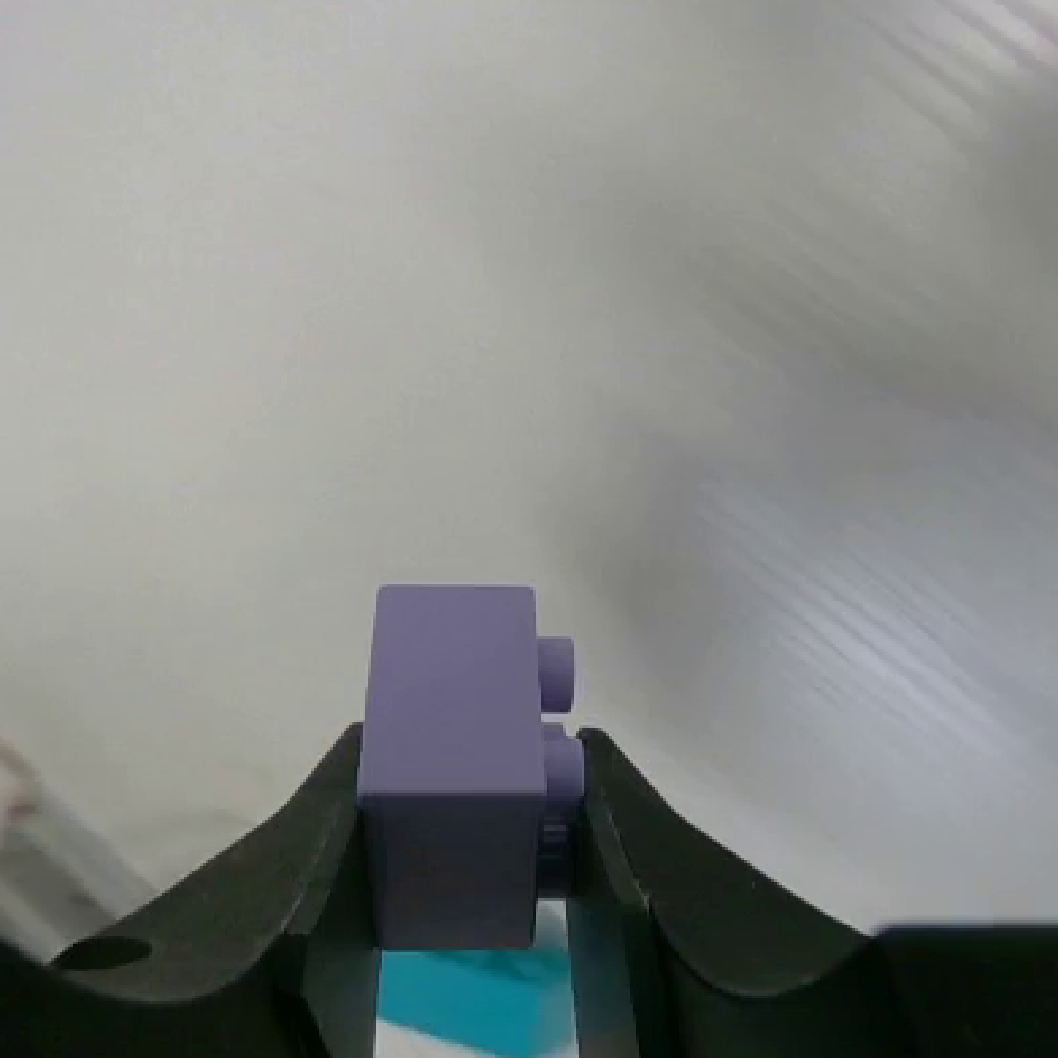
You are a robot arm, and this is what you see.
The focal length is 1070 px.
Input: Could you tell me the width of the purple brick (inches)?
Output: ~1.0 inches
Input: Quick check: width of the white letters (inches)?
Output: no white letters visible
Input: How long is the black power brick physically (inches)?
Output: no black power brick in this image
